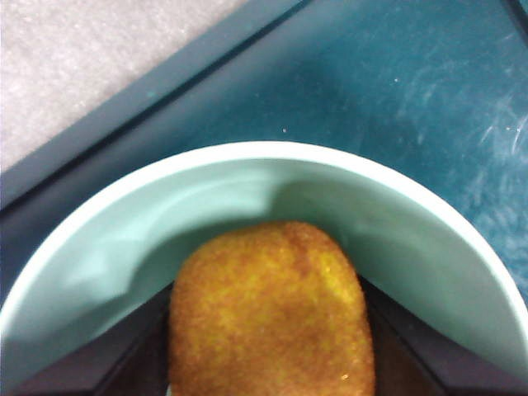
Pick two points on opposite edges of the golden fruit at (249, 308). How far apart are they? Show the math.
Actual span ≈ 5.2 cm
Edges: (170, 308), (365, 308)
Apparent span = 365 − 170 = 195 px
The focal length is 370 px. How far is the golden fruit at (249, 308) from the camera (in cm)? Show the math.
Depth = focal length × actual span / apparent span = 370 × 5.2 / 195 = 9.9 cm
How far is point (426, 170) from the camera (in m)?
0.138
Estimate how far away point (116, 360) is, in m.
0.077
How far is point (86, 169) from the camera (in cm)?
13.7
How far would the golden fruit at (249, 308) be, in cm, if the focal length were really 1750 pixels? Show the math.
Depth = focal length × actual span / apparent span = 1750 × 5.2 / 195 = 46.7 cm
